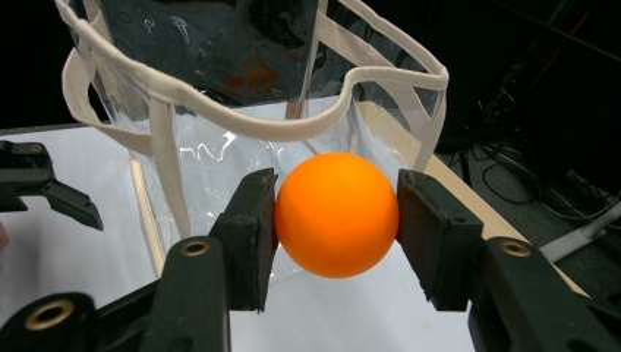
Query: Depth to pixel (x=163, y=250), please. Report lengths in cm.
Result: 29.7
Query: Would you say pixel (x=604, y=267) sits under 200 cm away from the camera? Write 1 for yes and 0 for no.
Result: 1
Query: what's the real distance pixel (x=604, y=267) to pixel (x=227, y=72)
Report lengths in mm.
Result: 1631
